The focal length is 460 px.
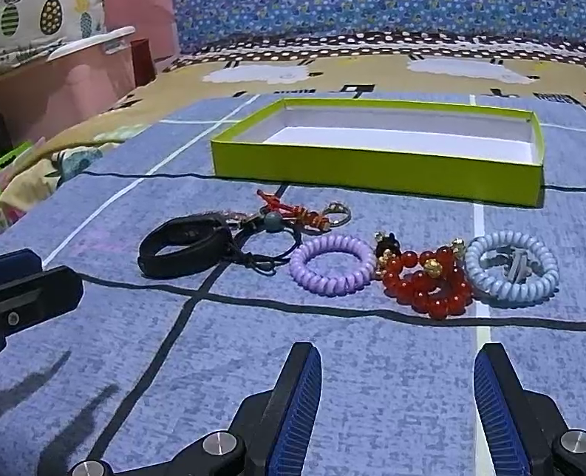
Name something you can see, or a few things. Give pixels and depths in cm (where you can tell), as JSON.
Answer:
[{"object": "red bead bracelet", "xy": [426, 286]}, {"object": "pale blue coil band", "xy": [513, 267]}, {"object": "purple coil band", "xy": [333, 264]}, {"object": "red cord charm", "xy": [295, 212]}, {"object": "black wristband", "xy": [180, 245]}, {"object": "empty lime-green tray", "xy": [376, 175], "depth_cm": 34.4}]

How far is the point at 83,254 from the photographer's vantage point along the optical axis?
0.32m

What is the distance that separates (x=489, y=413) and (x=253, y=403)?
0.178ft

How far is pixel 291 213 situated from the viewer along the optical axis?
31.7cm

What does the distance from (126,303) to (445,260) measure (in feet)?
0.61

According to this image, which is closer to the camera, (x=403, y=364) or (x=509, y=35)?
(x=403, y=364)

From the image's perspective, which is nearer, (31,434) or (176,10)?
(31,434)

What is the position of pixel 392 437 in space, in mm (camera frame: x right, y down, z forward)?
(36, 79, 164)

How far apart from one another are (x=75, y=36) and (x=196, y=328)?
120.3 centimetres

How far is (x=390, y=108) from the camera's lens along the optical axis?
0.46 metres

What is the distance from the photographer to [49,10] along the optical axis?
39.23 inches

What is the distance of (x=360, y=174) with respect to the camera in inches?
13.73

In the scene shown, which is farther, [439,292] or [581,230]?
[581,230]

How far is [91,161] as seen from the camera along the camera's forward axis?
2.648 feet

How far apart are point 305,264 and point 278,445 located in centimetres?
20.0

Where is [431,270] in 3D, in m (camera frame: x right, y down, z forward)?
(0.071, 0.017, 0.227)

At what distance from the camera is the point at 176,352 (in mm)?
222

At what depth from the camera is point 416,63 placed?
45.27 inches
